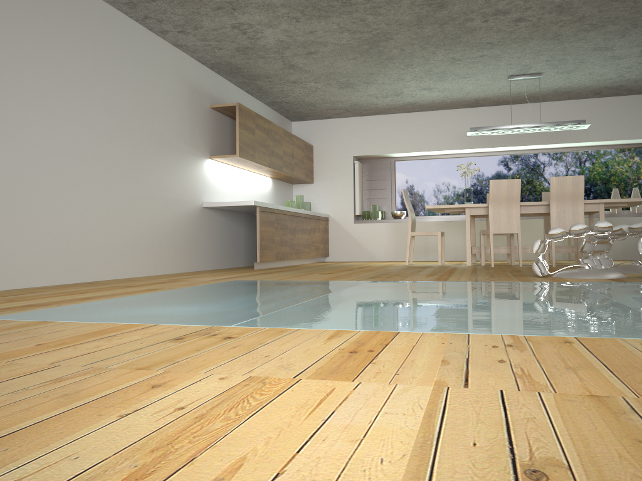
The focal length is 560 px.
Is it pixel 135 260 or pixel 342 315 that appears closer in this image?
pixel 342 315

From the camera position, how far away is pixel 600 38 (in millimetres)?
5940

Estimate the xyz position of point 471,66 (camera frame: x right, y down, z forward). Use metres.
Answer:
(1.85, -1.93, 6.81)

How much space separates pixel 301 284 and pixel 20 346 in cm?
253

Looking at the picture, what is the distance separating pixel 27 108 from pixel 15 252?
3.43 ft

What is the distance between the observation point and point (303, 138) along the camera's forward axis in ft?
31.7

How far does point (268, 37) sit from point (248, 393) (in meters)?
5.27

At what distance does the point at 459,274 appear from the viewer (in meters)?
4.95

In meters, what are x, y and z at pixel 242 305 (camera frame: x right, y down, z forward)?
(-0.37, 0.38, 2.60)

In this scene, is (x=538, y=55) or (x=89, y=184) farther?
(x=538, y=55)

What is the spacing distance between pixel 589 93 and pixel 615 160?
1.28m

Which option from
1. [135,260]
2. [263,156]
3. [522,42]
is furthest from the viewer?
[263,156]

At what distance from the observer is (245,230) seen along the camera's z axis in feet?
25.3

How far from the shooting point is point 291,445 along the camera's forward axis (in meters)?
0.77

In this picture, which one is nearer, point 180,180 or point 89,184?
point 89,184

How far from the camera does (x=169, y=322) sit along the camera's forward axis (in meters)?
2.05

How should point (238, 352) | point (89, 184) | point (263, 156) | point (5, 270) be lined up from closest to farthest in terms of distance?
point (238, 352), point (5, 270), point (89, 184), point (263, 156)

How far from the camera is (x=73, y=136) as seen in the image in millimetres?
4467

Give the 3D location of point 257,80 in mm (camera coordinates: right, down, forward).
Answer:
(-833, -1879, 7277)

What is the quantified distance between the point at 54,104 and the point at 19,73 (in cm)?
37

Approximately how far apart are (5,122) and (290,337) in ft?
10.4

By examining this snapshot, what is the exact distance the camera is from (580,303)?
2.49m

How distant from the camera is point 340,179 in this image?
9.46 metres
